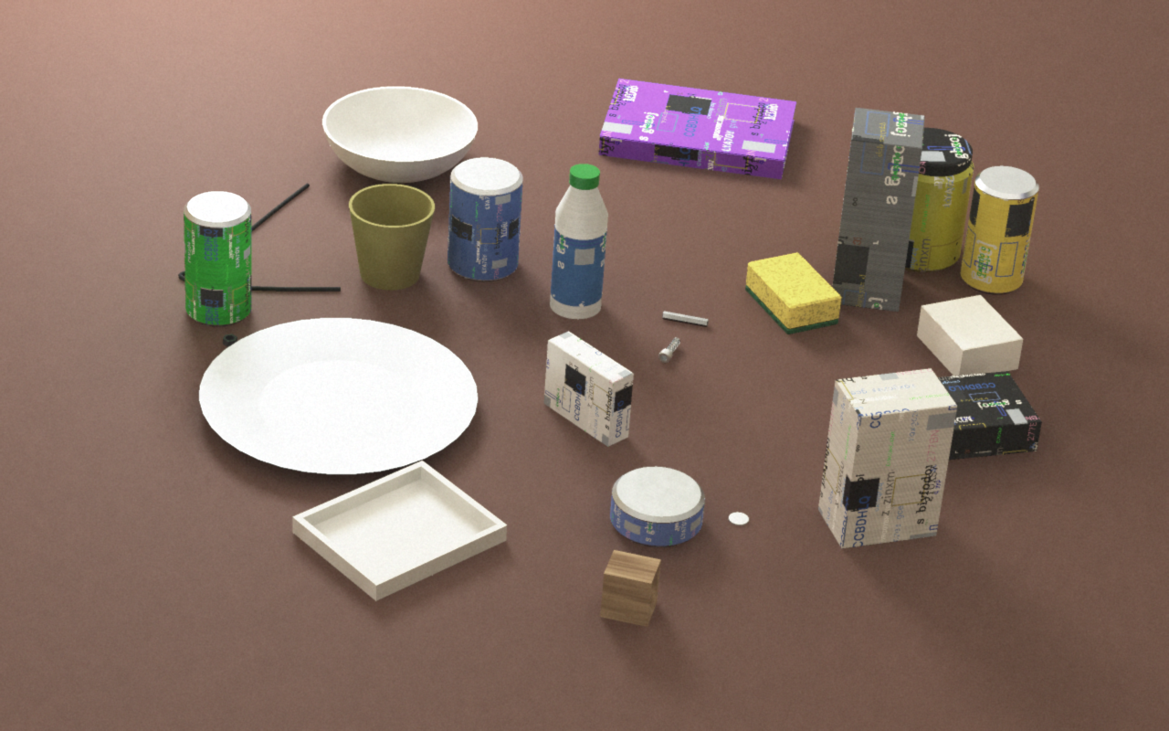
<question>What's the depth of the box at [887, 458] in this frame? Reply in plain English.</question>
<answer>Estimated at 2.52 m.</answer>
<question>What's the depth of the point at [764, 247] in this frame? Reply in plain English.</question>
<answer>Estimated at 3.01 m.</answer>
<question>What's the depth of the sponge at [793, 293] in this frame? Reply in plain English.</question>
<answer>Estimated at 2.87 m.</answer>
<question>What's the depth of the point at [924, 66] in this frame? Reply in plain English.</question>
<answer>Estimated at 3.38 m.</answer>
<question>What's the depth of the book at [698, 129] in this frame? Reply in plain English.</question>
<answer>Estimated at 3.17 m.</answer>
